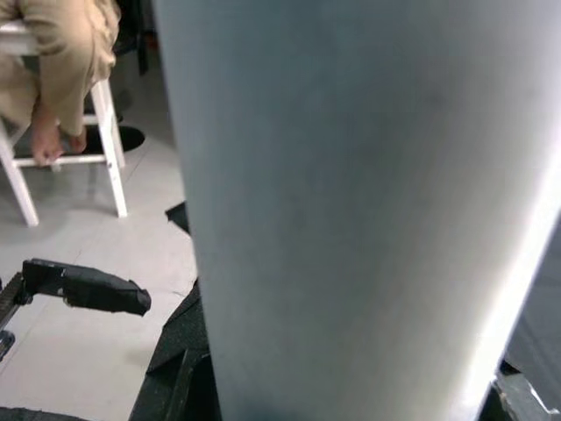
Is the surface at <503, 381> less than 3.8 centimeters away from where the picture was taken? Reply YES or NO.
NO
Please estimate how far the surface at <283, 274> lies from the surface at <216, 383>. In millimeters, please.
Around 29 millimeters.
